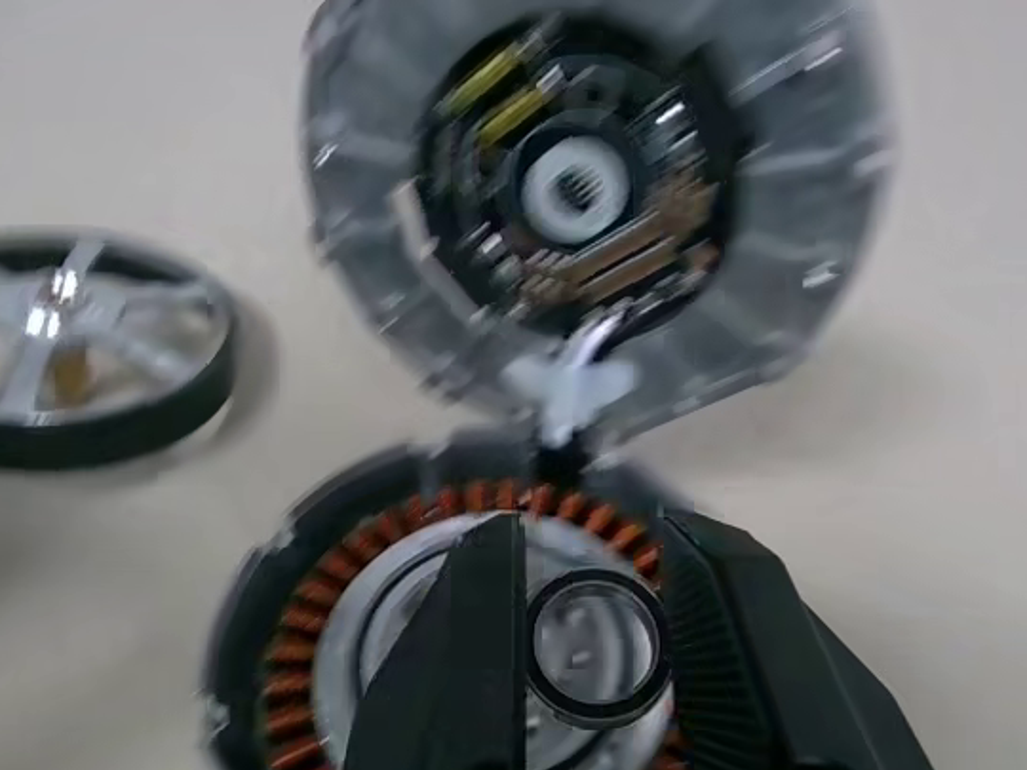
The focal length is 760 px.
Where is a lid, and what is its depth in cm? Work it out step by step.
Pixel: (628, 185)
Edges: (316, 220), (868, 220)
Apparent span = 868 - 316 = 552 px
Real span ~ 9.2 cm
Distance from the camera = focal length * real span / apparent span = 760 * 9.2 / 552 = 12.7 cm
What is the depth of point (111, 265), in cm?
20.6
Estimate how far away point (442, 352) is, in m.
0.148
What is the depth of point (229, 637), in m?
0.127
